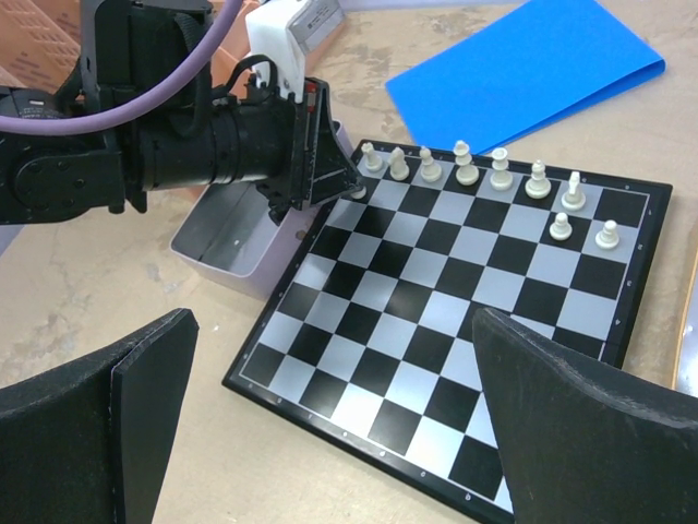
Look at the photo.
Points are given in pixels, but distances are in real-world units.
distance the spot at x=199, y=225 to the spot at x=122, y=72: 24.4 cm
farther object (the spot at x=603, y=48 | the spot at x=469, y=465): The spot at x=603, y=48
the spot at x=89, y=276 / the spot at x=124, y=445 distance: 53.1 cm
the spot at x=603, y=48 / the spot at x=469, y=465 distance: 40.2 cm
